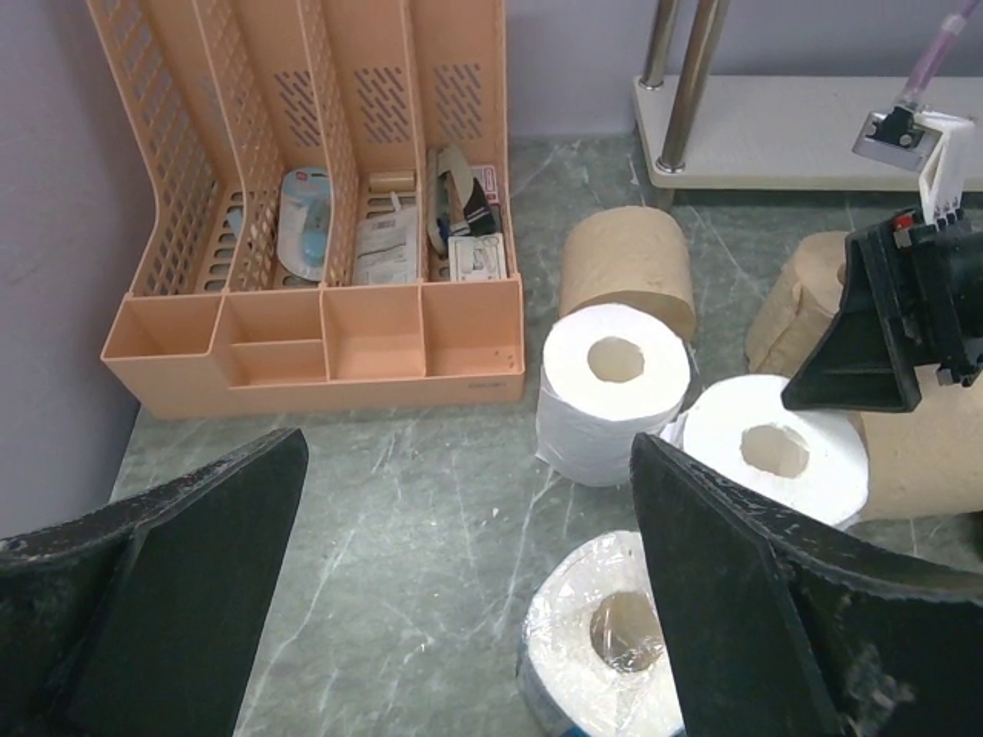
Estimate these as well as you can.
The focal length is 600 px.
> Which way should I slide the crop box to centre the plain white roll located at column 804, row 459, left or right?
right
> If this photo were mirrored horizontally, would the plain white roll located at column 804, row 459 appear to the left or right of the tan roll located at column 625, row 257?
left
